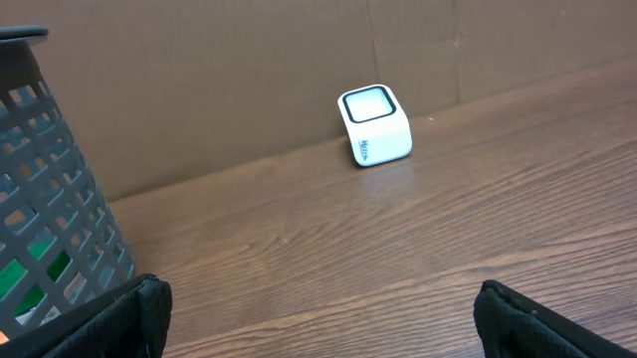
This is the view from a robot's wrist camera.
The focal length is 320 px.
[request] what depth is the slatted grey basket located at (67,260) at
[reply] The slatted grey basket located at (67,260) sits about 25.5 centimetres away.
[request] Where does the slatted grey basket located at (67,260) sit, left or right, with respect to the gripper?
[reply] Easy: left.
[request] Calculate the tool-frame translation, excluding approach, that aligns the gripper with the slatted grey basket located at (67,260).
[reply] In the gripper frame, pointing the fingers straight at the slatted grey basket located at (67,260) calls for a shift of 20.1 centimetres to the left and 9.7 centimetres down.
